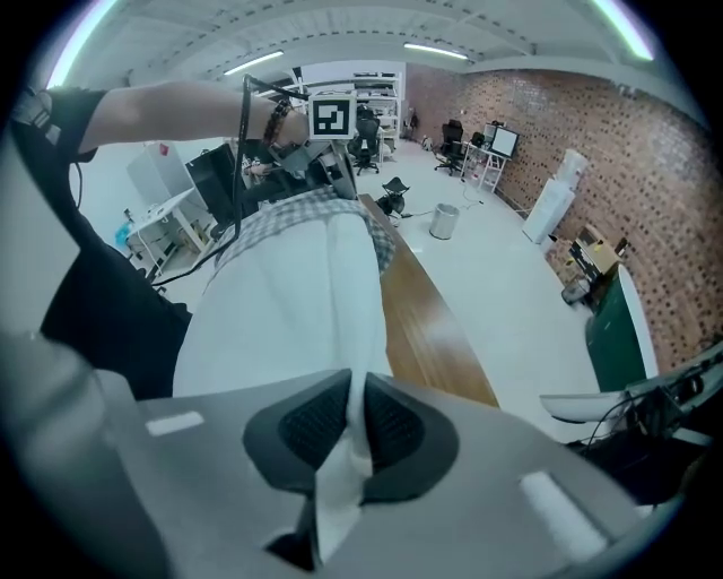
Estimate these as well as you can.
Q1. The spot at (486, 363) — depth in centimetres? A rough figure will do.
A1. 95cm.

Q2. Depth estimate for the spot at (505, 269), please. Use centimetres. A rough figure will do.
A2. 144cm.

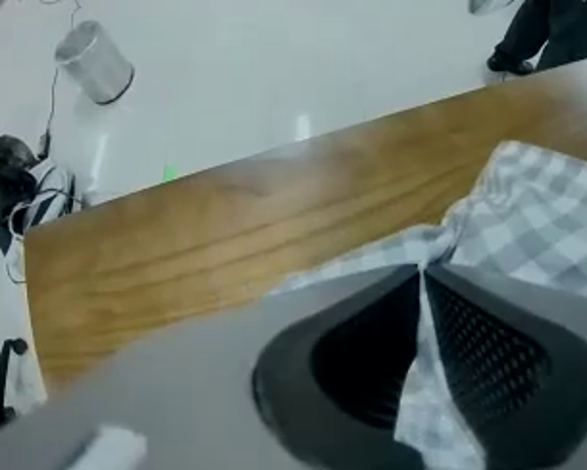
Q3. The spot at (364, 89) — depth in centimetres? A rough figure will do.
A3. 112cm.

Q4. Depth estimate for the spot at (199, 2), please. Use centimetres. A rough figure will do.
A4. 139cm.

